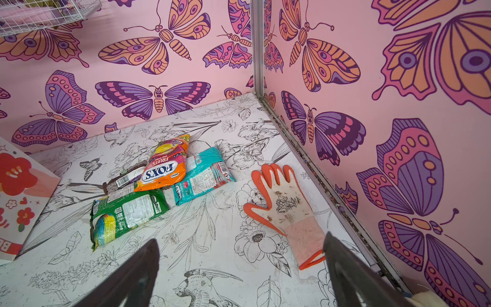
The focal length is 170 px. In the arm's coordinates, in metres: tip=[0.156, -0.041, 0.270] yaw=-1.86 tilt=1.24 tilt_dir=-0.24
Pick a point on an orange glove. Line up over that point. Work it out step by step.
Orange glove: pixel (287, 215)
Where the gripper would land: (262, 301)
Gap right in the picture ≈ 0.064 m
Gap up in the picture ≈ 0.126 m
Picture right, in the arm's axes = (cos(yaw), sin(yaw)) = (cos(-1.86), sin(-1.86)) = (-0.285, -0.958)
Picture up, in the arm's axes = (-sin(yaw), cos(yaw)) = (0.958, -0.285)
Move = gap right × picture right + gap up × picture up = 0.064 × (-0.285, -0.958) + 0.126 × (0.958, -0.285) = (0.102, -0.097) m
New position = tip + move = (0.156, -0.041) + (0.102, -0.097) = (0.258, -0.138) m
Length of the move = √(0.102² + (-0.097)²) = 0.141 m
Lined up to begin with (within 0.02 m)? 0.141 ≥ 0.02, so no
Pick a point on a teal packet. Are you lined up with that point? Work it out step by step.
Teal packet: pixel (208, 174)
Where the gripper would land: (262, 301)
Gap right in the picture ≈ -0.110 m
Gap up in the picture ≈ 0.231 m
Picture right, in the arm's axes = (cos(yaw), sin(yaw)) = (cos(-1.86), sin(-1.86)) = (-0.285, -0.958)
Picture up, in the arm's axes = (-sin(yaw), cos(yaw)) = (0.958, -0.285)
Move = gap right × picture right + gap up × picture up = -0.110 × (-0.285, -0.958) + 0.231 × (0.958, -0.285) = (0.253, 0.040) m
New position = tip + move = (0.156, -0.041) + (0.253, 0.040) = (0.409, -0.001) m
Length of the move = √(0.253² + 0.040²) = 0.256 m
Lined up (within 0.02 m)? 0.256 ≥ 0.02, so no
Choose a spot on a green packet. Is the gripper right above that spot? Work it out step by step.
Green packet: pixel (125, 209)
Where the gripper would land: (262, 301)
Gap right in the picture ≈ -0.298 m
Gap up in the picture ≈ 0.156 m
Picture right, in the arm's axes = (cos(yaw), sin(yaw)) = (cos(-1.86), sin(-1.86)) = (-0.285, -0.958)
Picture up, in the arm's axes = (-sin(yaw), cos(yaw)) = (0.958, -0.285)
Move = gap right × picture right + gap up × picture up = -0.298 × (-0.285, -0.958) + 0.156 × (0.958, -0.285) = (0.234, 0.241) m
New position = tip + move = (0.156, -0.041) + (0.234, 0.241) = (0.390, 0.200) m
Length of the move = √(0.234² + 0.241²) = 0.336 m
Lined up (within 0.02 m)? 0.336 ≥ 0.02, so no
